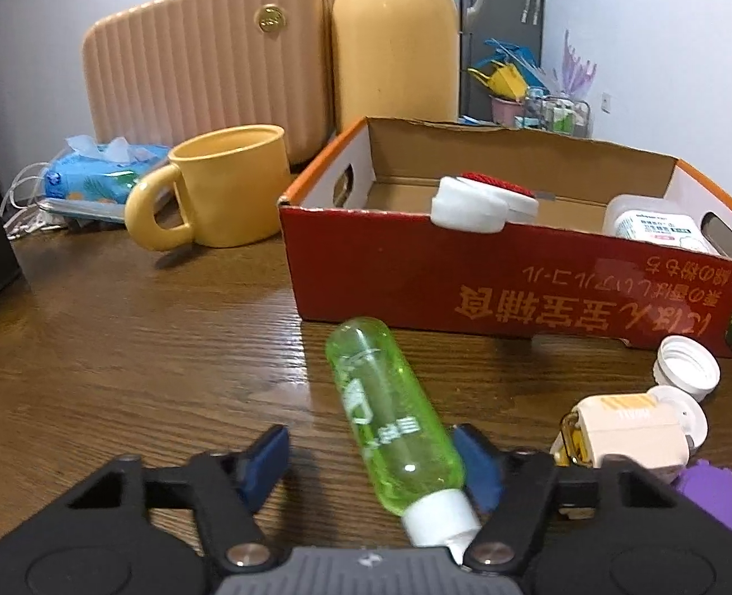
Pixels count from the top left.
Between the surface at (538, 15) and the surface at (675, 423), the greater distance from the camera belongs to the surface at (538, 15).
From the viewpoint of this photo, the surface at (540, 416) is 17.3 centimetres away.
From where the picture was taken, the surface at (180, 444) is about 16.6 centimetres away.
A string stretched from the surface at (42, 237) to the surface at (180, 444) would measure 40.0 centimetres.
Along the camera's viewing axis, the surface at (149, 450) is 16.3 centimetres out.
